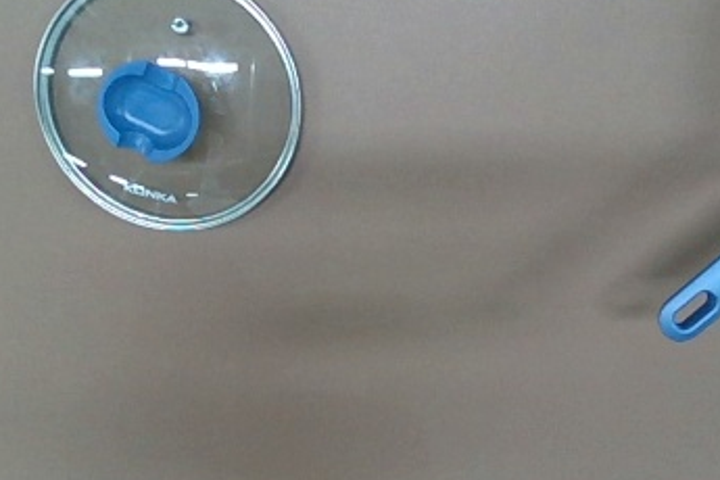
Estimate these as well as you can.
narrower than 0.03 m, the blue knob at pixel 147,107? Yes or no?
no

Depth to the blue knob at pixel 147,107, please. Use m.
0.474 m

